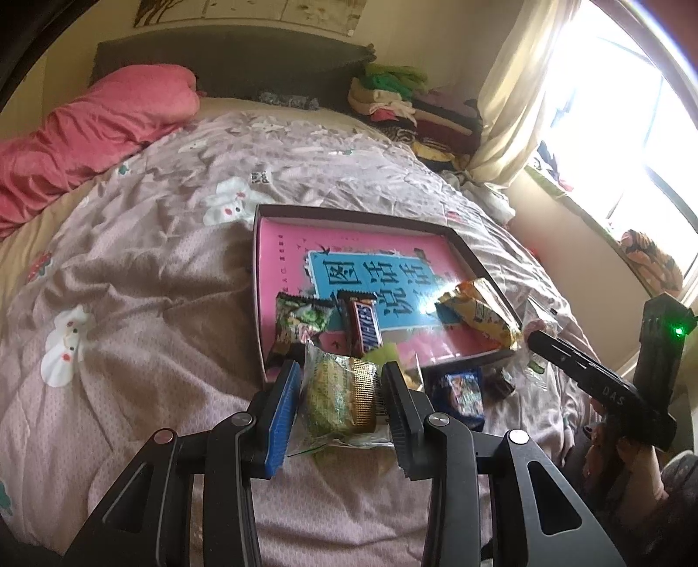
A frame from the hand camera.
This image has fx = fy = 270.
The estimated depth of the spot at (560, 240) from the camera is 126 centimetres.
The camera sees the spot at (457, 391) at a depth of 21 centimetres.
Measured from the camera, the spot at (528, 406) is 23 centimetres away.
